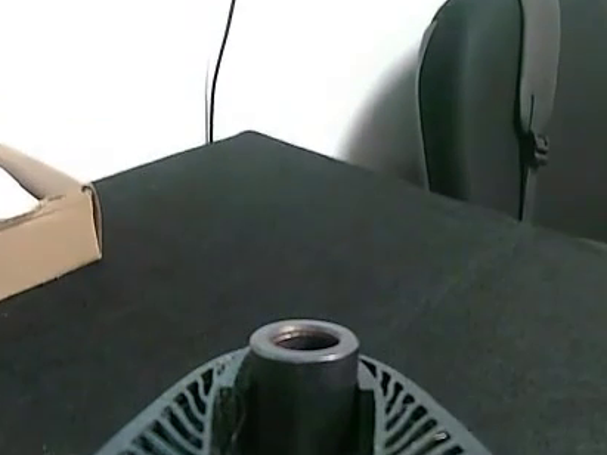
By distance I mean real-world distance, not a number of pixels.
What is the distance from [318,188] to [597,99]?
1.339 ft

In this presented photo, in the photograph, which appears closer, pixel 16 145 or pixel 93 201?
pixel 93 201

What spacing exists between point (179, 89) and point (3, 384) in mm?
331

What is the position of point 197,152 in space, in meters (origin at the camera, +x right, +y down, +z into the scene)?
(-0.095, -0.067, 0.611)

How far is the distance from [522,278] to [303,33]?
36.6 centimetres

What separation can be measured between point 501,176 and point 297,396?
61.7 centimetres

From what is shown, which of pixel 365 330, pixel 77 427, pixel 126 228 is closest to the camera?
pixel 77 427

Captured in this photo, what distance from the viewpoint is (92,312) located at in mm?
392

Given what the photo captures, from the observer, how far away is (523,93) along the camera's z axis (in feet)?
2.24

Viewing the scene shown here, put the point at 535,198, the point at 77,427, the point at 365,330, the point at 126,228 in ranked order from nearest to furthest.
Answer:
the point at 77,427, the point at 365,330, the point at 126,228, the point at 535,198

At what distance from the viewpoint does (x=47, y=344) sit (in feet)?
1.20

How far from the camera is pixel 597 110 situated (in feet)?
2.50

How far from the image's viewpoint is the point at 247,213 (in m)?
0.50

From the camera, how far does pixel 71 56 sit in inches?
20.79

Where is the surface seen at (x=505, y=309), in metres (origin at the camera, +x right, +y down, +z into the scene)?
(0.118, 0.048, 0.382)

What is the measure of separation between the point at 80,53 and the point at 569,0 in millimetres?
508

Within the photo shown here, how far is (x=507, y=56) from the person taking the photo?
0.67m

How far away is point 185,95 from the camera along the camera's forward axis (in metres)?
0.60

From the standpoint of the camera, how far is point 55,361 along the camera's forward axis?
0.35 m

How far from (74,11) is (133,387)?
0.32 metres

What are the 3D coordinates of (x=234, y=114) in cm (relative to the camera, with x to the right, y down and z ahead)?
(-6.6, -10.7, 64.7)

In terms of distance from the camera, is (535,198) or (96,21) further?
(535,198)

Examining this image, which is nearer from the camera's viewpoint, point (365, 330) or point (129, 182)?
point (365, 330)
